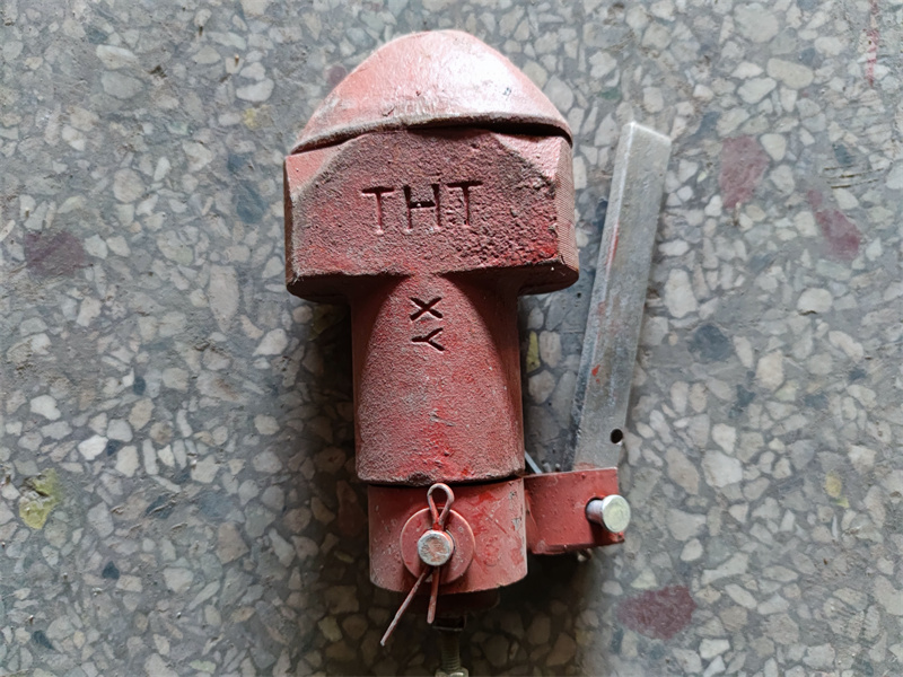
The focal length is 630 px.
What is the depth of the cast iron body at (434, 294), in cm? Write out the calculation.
Edges: (408, 33), (486, 604)
Actual size ≈ 23.0 cm
Size in pixels = √((486 − 408)² + (604 − 33)²) = 576 px
Depth = focal length × actual size ÷ size in pixels = 630 × 23.0 ÷ 576 = 25.2 cm
